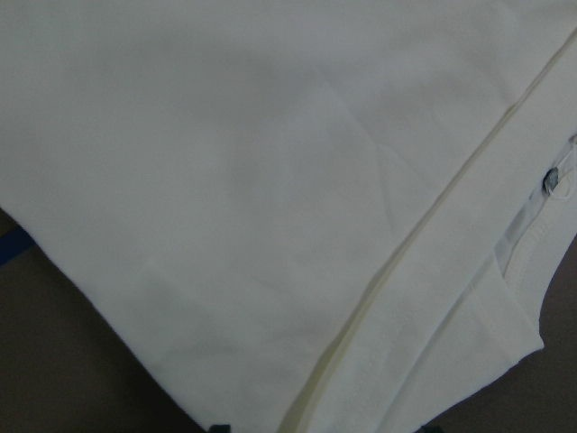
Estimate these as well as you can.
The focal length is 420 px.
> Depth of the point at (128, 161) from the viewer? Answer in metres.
0.176 m.
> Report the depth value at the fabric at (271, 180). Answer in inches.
7.6 in.
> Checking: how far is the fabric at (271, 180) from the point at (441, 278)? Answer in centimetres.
10.1 cm.
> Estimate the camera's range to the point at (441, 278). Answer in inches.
8.4 in.
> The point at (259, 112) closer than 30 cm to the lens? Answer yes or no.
Yes.
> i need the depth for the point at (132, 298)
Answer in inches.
6.6 in.
